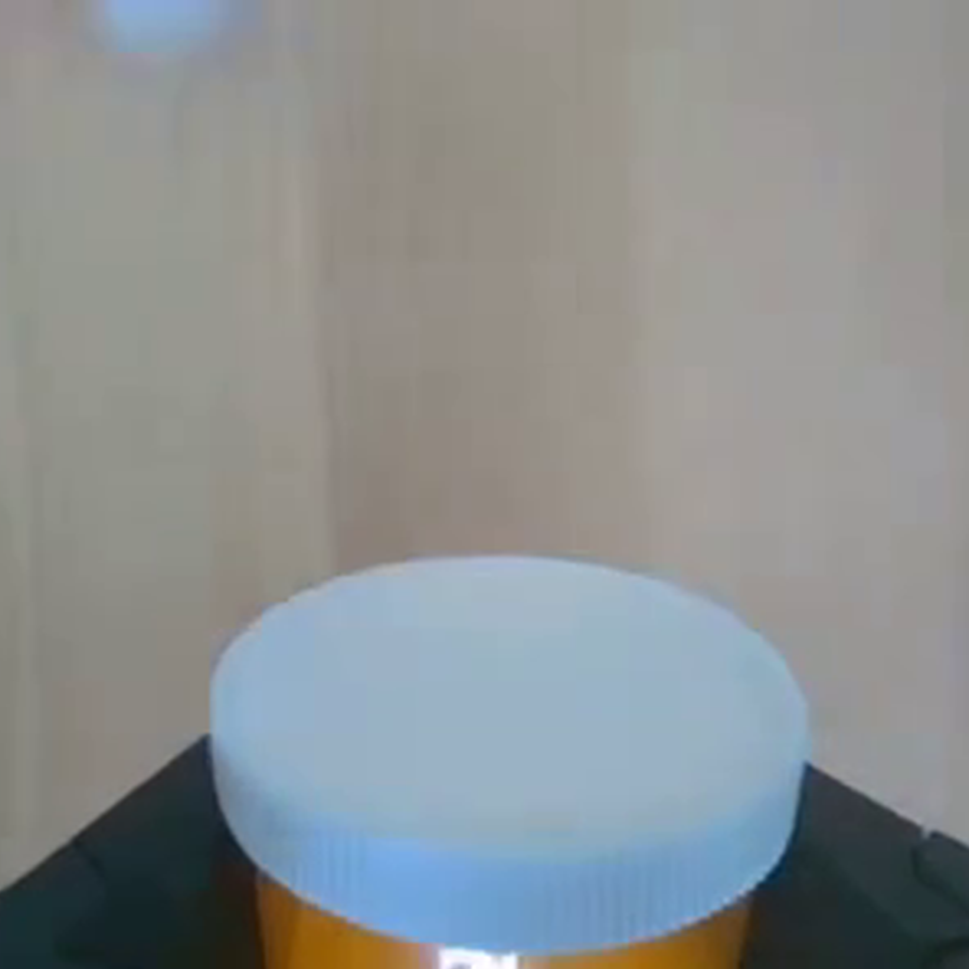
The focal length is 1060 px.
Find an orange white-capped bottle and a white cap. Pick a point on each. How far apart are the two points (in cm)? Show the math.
Orange white-capped bottle: pixel (505, 950), depth ~ 6.5 cm
White cap: pixel (505, 770), depth ~ 7.0 cm
Gap across the image ~ 1.0 cm
Depth gap = 7.0 - 6.5 = 0.5 cm
Straight-line distance = sqrt(gap across the image**2 + depth gap**2) = sqrt(1.0**2 + 0.5**2) = 1.1 cm
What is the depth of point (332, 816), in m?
0.067
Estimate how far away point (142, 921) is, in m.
0.063
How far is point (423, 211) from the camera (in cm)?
16.0
